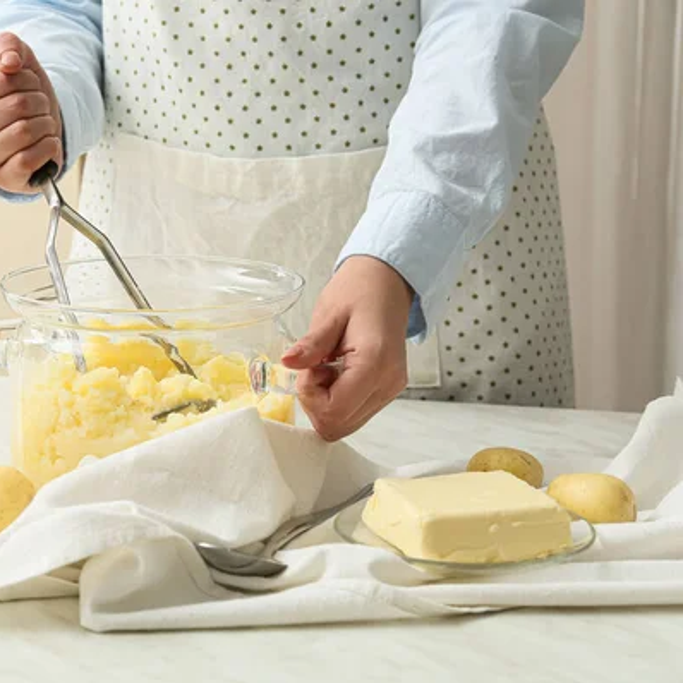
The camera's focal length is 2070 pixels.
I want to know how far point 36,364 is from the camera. 4.8ft
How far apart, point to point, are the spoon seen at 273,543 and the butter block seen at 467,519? 0.5ft
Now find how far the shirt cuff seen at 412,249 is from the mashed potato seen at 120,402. 1.0ft
